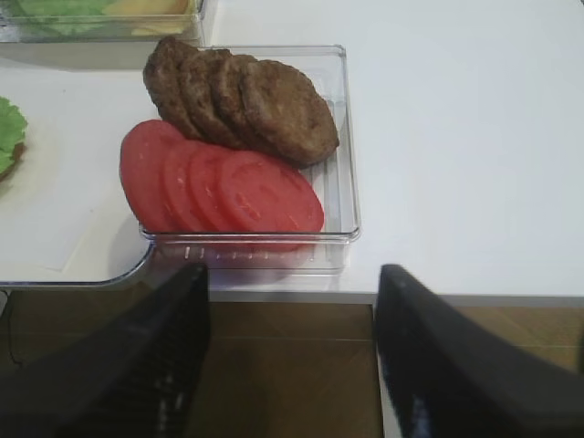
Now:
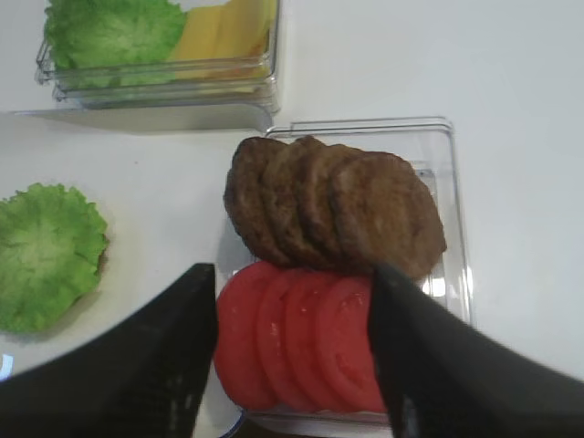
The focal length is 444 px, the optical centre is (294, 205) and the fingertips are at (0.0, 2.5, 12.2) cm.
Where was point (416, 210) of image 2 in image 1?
[314, 111]
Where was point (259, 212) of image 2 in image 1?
[175, 88]
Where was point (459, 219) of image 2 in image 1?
[348, 134]
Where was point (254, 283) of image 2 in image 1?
[163, 137]
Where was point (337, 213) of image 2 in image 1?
[244, 90]
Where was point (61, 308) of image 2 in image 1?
out of view
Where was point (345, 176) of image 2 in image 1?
[253, 65]
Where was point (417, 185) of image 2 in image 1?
[316, 96]
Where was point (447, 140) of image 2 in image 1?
[341, 63]
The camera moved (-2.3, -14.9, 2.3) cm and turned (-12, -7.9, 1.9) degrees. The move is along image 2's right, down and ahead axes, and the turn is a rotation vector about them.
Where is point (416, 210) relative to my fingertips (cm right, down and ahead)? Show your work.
Match in image 1: (314, 111)
Lens distortion: small
Without the rotation = (314, 111) rotated by (12, 7.9, -1.9) degrees = (375, 3)
Parallax in y = 3 - 210 = -207 px
Pixels from centre = 3 - 205 = -202 px
Depth = (focal length * move down - pixels from centre * move ahead) / parallax = (444 * (-14.9) - (-202) * 2.3) / (-207) = (-6615.6 - (-464.6)) / (-207) = -6151 / (-207) = 29.7 cm
Right of the camera = (x - centre x) * depth / focal length = (416 - 294) * 29.7 / 444 = 8.2 cm
Down from the camera = (y - centre y) * depth / focal length = (210 - 205) * 29.7 / 444 = 0.3 cm
From the fingertips = (right, down, depth) - fingertips = (8.2, 0.3, 29.7) - (0.0, 2.5, 12.2) = (8.2, -2.2, 17.5) cm
Between the fingers? no
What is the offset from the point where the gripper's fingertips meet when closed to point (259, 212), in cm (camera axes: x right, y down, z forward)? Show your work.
Match in image 1: (175, 88)
Lens distortion: small
Without the rotation = (175, 88) rotated by (12, 7.9, -1.9) degrees = (226, -10)
Parallax in y = -10 - 212 = -222 px
Pixels from centre = -10 - 205 = -215 px
Depth = (focal length * move down - pixels from centre * move ahead) / parallax = (444 * (-14.9) - (-215) * 2.3) / (-222) = (-6615.6 - (-494.5)) / (-222) = -6121.1 / (-222) = 27.6 cm
Right of the camera = (x - centre x) * depth / focal length = (259 - 294) * 27.6 / 444 = -2.2 cm
Down from the camera = (y - centre y) * depth / focal length = (212 - 205) * 27.6 / 444 = 0.4 cm
From the fingertips = (right, down, depth) - fingertips = (-2.2, 0.4, 27.6) - (0.0, 2.5, 12.2) = (-2.2, -2.1, 15.4) cm
Between the fingers? no
